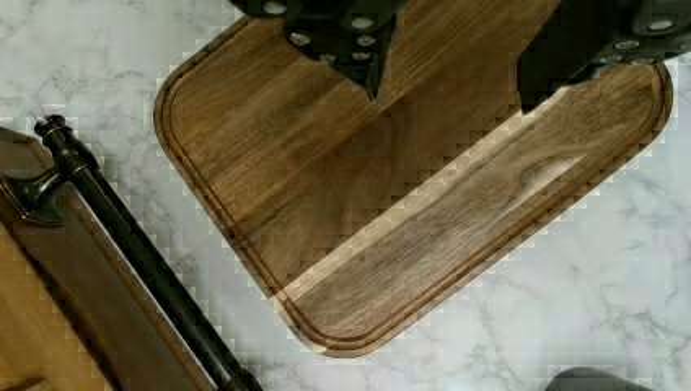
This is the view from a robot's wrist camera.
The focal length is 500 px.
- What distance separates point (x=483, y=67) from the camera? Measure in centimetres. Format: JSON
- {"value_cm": 44.8}
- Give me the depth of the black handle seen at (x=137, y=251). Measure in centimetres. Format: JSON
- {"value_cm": 38.1}
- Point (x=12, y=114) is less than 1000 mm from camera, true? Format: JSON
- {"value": true}
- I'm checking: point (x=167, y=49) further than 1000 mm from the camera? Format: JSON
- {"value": false}
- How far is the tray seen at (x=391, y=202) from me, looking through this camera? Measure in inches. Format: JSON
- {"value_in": 17.2}
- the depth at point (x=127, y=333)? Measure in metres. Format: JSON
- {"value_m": 0.389}
